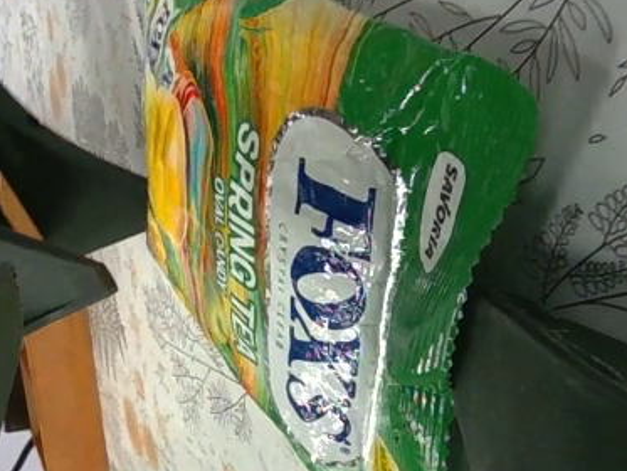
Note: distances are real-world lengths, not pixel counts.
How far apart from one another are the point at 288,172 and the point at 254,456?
162 mm

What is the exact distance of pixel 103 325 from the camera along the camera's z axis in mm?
498

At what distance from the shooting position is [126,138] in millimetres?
357

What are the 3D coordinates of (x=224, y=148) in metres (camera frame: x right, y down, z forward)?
(-0.022, -0.021, 0.176)

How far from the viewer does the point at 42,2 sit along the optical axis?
0.490 m

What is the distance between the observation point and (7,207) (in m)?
0.313

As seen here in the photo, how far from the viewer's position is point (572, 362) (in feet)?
0.315

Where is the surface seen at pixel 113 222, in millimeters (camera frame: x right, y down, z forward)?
(-87, -5, 308)

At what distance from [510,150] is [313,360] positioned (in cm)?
7.2

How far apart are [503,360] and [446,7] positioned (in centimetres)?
6.7

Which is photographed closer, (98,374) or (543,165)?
(543,165)

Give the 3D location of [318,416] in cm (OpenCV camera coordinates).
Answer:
(0.1, 4.2, 17.4)

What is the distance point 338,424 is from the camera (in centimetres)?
16.9

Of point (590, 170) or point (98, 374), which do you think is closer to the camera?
point (590, 170)

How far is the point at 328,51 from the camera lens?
0.139 m

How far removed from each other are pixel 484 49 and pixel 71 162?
0.211 m

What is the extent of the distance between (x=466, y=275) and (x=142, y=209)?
20.3cm

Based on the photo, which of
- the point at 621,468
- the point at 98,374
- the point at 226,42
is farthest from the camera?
the point at 98,374

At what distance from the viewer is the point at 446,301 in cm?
13.2

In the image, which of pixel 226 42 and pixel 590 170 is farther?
pixel 226 42

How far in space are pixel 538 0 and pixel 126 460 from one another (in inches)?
18.36

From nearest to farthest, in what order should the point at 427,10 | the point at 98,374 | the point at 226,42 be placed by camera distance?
the point at 427,10
the point at 226,42
the point at 98,374

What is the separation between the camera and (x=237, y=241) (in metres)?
0.180
